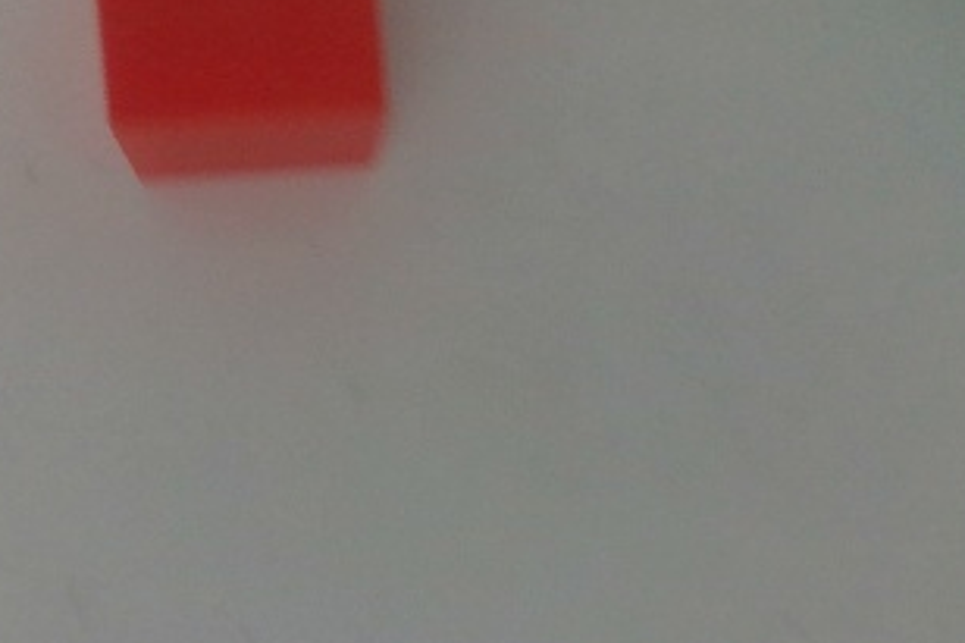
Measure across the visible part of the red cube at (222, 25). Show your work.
Real size ≈ 5.0 cm
Opposite edges: (101, 34), (376, 15)
Apparent size = √((376 − 101)² + (34 − 15)²) = 276 px
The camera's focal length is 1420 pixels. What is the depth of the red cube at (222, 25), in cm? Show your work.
Distance from the camera = focal length × real size / apparent size = 1420 × 5.0 / 276 = 25.7 cm
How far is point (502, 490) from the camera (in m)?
0.308
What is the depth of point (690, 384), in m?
0.312
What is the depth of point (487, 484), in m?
0.307
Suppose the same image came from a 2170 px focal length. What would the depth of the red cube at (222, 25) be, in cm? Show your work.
Distance from the camera = focal length × real size / apparent size = 2170 × 5.0 / 276 = 39.3 cm
